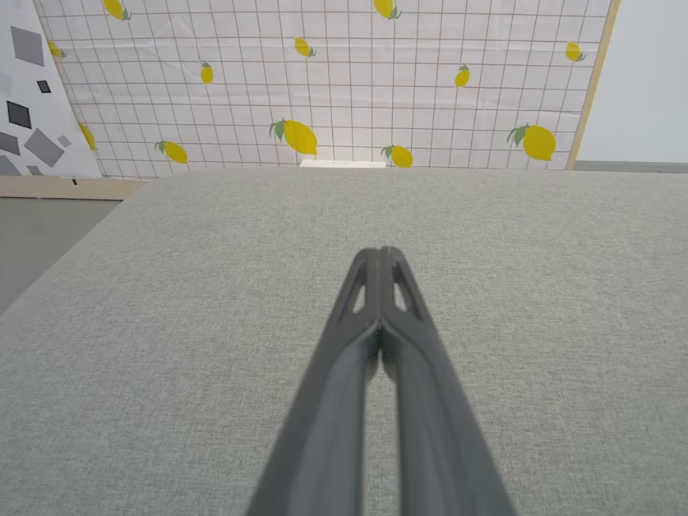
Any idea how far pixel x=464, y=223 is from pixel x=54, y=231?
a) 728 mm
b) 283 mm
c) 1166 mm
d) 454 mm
c
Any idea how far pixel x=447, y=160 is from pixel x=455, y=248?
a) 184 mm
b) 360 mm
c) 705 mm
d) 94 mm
c
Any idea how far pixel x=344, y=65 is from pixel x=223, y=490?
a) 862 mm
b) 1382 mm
a
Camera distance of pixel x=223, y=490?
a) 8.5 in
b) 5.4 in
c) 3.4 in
a
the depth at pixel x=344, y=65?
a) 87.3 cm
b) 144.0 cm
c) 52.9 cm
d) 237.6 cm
a
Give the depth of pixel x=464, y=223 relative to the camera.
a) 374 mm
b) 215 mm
a
